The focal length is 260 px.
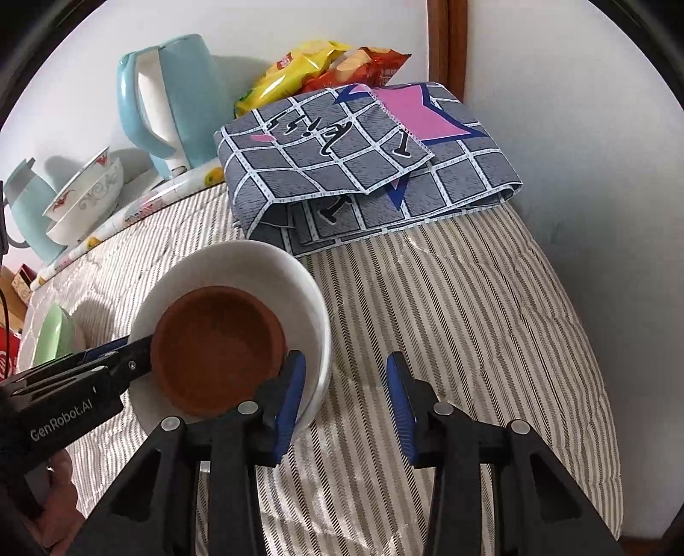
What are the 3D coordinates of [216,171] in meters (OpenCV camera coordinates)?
(-0.150, -0.137, 0.254)

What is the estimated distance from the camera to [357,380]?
153 mm

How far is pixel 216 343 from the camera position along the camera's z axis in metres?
0.127

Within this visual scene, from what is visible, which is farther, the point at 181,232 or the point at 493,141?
the point at 181,232

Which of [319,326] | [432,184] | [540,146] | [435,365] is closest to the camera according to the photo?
[319,326]

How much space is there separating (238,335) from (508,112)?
438mm

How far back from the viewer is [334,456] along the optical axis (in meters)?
0.130

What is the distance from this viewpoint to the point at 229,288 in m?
0.133

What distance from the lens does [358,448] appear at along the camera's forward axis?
0.132 metres

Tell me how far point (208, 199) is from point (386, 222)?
0.207m

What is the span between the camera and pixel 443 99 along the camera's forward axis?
213 millimetres

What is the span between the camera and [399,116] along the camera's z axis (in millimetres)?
209

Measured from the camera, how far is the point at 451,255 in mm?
195

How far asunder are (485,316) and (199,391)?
0.182 meters

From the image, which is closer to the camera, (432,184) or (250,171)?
(250,171)

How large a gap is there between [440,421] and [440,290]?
0.405 feet

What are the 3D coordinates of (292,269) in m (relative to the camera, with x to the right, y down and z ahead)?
(-0.027, -0.011, 0.127)

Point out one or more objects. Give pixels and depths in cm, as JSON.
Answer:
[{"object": "folded grey checked cloth", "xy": [363, 171], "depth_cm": 20.5}, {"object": "light-blue kettle", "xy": [167, 99], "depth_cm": 19.2}, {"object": "small brown bowl", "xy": [218, 346], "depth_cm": 12.7}, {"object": "white bowl", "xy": [239, 265], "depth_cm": 14.2}]
